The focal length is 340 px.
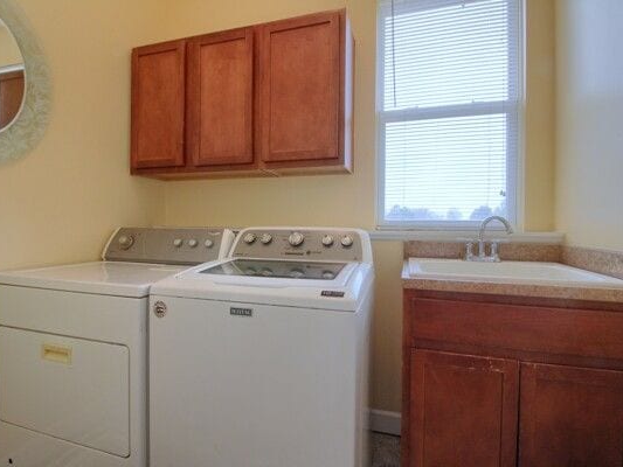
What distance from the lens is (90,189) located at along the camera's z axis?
69.2 inches

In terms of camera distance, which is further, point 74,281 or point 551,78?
point 551,78

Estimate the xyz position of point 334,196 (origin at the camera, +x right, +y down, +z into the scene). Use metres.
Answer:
(0.13, -0.21, 1.96)

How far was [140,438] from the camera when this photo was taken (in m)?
1.13

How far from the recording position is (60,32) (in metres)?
1.58

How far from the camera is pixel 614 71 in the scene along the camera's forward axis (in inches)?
50.4

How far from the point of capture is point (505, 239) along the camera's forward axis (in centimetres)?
171

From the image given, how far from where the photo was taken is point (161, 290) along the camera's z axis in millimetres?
1129

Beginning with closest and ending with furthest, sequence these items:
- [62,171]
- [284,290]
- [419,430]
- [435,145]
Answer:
[284,290]
[419,430]
[62,171]
[435,145]

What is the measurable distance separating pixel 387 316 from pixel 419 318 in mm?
615

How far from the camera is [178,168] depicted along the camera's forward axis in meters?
1.89

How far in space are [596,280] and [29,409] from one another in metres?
2.11

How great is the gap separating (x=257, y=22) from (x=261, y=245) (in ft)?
4.71

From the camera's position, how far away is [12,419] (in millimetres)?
1303

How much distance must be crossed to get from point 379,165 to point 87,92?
1.62 meters

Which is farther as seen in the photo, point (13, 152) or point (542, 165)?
point (542, 165)

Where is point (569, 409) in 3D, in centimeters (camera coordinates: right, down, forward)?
(85, 58, 113)

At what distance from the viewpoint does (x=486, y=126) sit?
1825 mm

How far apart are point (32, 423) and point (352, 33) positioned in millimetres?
2375

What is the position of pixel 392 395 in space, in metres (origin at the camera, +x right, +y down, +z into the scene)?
(0.44, 0.89, 1.85)

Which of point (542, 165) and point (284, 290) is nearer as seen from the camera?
point (284, 290)

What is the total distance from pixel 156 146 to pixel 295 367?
154 centimetres

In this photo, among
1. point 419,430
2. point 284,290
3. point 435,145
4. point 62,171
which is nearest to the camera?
point 284,290
